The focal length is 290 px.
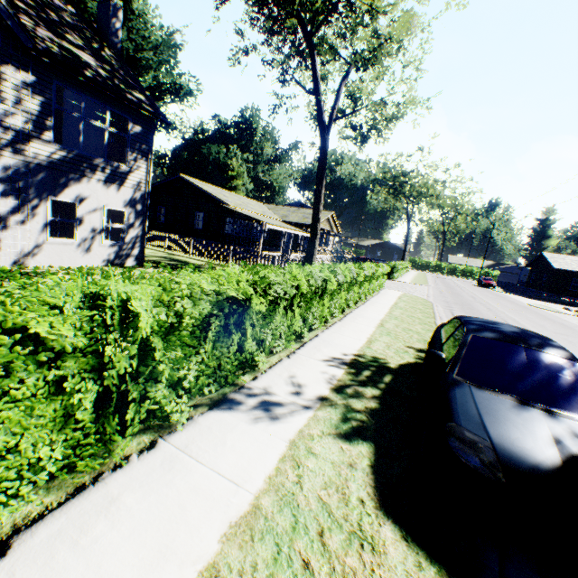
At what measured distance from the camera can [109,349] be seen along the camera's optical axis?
240cm

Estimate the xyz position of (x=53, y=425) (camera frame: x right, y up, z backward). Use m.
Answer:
(-1.87, -1.09, -2.30)

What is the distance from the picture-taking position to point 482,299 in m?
26.1

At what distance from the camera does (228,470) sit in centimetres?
290

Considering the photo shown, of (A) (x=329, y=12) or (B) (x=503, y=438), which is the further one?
(A) (x=329, y=12)

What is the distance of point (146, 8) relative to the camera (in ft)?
118

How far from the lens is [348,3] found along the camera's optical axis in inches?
562

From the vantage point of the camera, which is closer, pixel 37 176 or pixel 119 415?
pixel 119 415

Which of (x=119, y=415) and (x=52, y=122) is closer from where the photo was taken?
(x=119, y=415)

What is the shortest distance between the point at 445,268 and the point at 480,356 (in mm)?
78991

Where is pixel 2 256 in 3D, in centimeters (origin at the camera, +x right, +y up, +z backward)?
(-940, 105, -948)

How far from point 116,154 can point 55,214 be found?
356 centimetres

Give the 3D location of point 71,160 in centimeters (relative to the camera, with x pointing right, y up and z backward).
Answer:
(-800, 474, -1064)

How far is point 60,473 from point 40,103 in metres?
12.2

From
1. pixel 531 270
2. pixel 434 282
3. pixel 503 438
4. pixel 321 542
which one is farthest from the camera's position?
pixel 531 270

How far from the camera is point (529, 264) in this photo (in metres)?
48.1

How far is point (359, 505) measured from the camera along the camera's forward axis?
2.76m

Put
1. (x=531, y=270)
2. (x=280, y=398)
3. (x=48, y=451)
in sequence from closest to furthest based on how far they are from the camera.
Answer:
(x=48, y=451) < (x=280, y=398) < (x=531, y=270)

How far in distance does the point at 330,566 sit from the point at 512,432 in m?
2.08

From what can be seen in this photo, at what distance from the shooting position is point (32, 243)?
10117mm

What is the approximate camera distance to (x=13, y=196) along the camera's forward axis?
9414 mm

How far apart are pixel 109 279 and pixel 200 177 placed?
223 feet

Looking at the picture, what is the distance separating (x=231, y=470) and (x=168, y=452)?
696 mm
